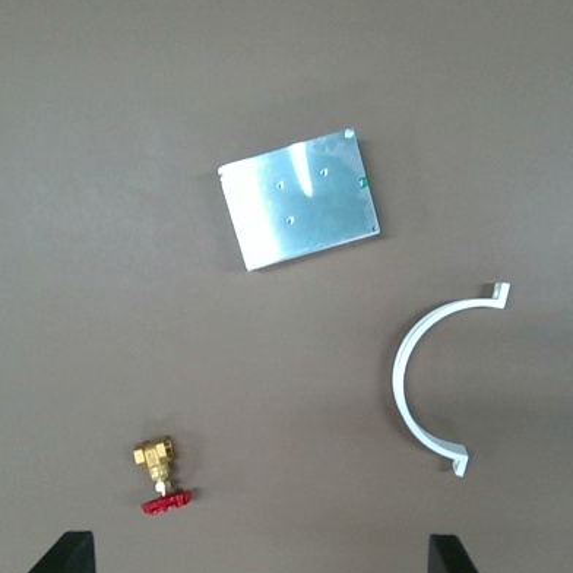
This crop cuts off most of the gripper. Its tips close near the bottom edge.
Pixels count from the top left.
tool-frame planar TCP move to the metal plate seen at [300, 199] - 1.3 cm to the right / 17.1 cm up
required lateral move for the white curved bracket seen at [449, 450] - Right
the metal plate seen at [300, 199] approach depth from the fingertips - 37.7 cm
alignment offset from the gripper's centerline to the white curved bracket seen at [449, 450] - 16.4 cm to the right / 7.4 cm down
